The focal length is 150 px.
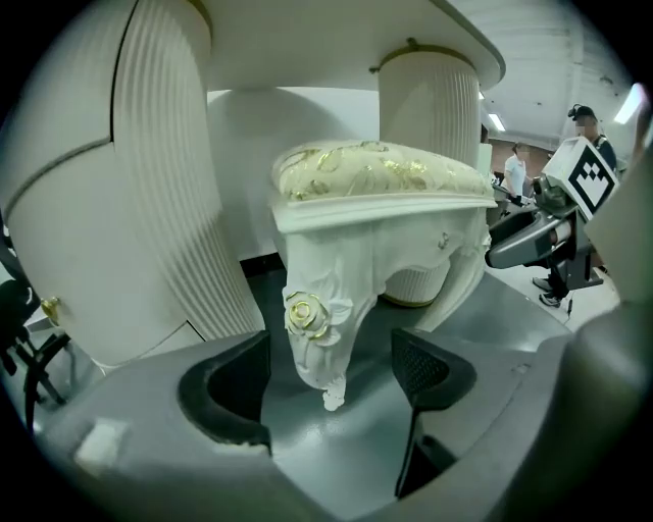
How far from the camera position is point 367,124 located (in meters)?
0.559

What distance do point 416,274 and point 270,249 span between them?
0.588 meters

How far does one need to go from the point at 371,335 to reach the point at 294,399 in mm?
263

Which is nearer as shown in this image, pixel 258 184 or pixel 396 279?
pixel 396 279

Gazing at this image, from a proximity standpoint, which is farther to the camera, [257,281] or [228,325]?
[257,281]

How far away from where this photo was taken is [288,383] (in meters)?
0.290

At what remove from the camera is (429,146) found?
0.243 m

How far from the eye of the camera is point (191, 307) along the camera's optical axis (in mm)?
189

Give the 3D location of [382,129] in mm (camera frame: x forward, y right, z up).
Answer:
(291, 129, 307)

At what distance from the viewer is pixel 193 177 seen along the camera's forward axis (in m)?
0.198

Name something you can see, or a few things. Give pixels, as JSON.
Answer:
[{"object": "stool", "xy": [378, 188]}, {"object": "carved leg", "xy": [314, 331]}, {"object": "table", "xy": [168, 184]}]

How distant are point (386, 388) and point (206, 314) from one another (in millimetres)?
418

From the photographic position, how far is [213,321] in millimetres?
233

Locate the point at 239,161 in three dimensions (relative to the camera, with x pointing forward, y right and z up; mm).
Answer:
(455, -319, 351)

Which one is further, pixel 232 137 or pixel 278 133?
pixel 278 133

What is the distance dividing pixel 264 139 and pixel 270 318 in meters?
0.628

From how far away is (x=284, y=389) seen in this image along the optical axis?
0.277m

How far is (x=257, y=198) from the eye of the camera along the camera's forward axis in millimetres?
547
